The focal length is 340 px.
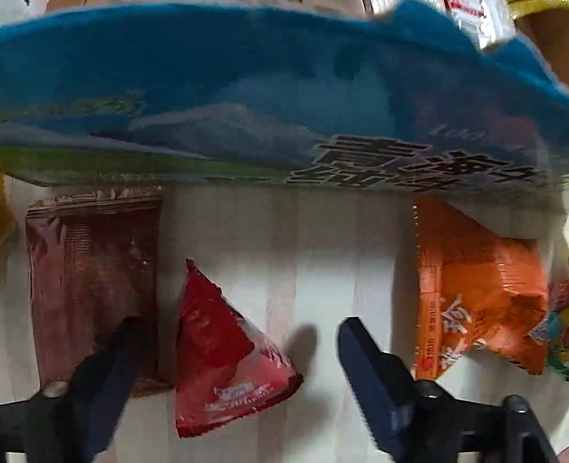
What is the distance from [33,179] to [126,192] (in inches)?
1.47

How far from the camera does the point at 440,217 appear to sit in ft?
0.43

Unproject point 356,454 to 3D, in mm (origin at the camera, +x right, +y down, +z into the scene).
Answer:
(36, 98, 122)

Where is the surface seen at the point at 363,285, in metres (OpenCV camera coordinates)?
(0.031, 0.021, 0.128)

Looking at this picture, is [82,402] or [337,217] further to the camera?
[337,217]

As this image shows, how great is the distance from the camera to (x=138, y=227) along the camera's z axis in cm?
11.2

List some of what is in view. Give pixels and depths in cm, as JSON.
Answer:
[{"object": "orange packet", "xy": [477, 288], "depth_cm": 12.4}, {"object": "dark red packet", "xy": [95, 276], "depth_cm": 10.6}, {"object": "red triangular packet", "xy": [227, 364], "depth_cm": 9.6}]

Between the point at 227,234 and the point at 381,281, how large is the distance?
2.51 inches

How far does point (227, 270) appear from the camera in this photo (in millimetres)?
118

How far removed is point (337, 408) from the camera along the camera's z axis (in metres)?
0.12

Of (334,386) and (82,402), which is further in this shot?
(334,386)

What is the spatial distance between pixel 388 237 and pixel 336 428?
82 mm

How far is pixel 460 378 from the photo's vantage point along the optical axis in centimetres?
13.4

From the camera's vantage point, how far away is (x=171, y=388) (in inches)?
4.39

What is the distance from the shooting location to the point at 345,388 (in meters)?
0.12

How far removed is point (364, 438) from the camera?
123 mm

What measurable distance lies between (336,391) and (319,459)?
34 mm

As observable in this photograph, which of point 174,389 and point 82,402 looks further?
point 174,389
